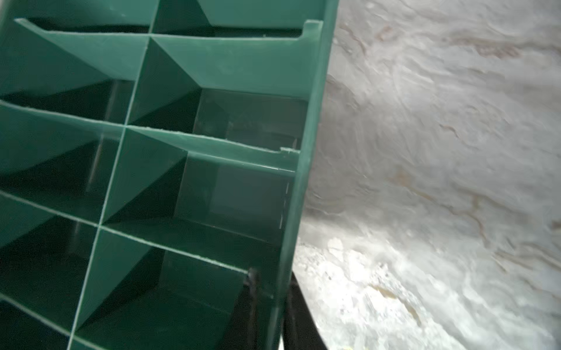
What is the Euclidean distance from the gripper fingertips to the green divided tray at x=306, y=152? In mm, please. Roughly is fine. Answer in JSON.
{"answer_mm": 61}
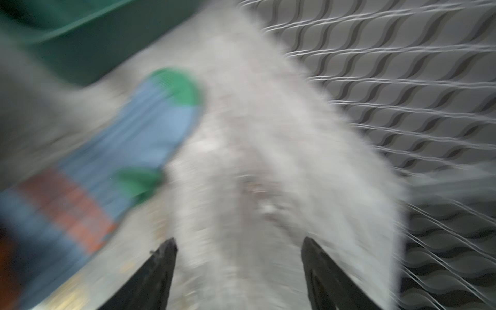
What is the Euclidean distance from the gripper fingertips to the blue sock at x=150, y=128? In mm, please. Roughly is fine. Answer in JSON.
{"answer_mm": 208}
